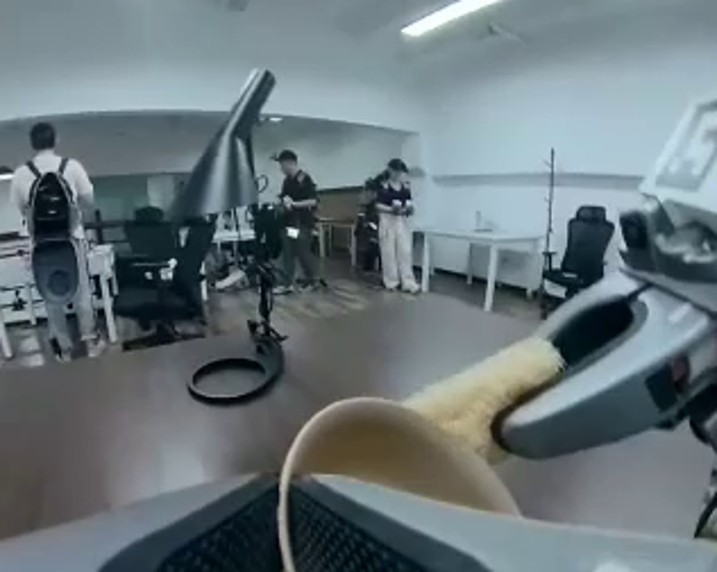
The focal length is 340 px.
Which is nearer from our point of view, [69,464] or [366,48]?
[69,464]

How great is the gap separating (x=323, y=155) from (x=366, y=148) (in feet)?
2.232

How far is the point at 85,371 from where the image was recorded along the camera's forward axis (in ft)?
1.623

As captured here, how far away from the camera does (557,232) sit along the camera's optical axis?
362.7 cm

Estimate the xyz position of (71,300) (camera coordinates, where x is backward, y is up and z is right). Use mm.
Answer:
(-1679, -75, -1786)

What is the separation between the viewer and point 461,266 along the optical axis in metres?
4.619

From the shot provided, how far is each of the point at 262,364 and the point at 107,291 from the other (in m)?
2.423

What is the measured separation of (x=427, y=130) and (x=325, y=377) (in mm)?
4855

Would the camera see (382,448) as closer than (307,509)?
No

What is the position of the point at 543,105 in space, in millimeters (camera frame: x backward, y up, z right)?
(-3445, 1928, 2058)

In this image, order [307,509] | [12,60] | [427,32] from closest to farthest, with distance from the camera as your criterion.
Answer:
[307,509] < [12,60] < [427,32]

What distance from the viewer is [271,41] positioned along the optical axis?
10.922 ft

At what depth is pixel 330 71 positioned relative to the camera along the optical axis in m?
3.853

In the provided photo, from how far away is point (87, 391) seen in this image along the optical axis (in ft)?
1.410

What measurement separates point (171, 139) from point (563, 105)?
14.718 feet

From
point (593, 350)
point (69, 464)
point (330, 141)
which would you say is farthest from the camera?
point (330, 141)

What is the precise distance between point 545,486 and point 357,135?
5264 millimetres

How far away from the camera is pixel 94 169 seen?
3.233 m

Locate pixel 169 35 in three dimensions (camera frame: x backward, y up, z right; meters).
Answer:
(-2.669, 2.578, -1.748)

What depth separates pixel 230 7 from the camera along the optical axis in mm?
2908

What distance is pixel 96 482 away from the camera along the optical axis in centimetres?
26.2

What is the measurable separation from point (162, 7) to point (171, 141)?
1.619 m

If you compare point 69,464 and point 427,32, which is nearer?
point 69,464
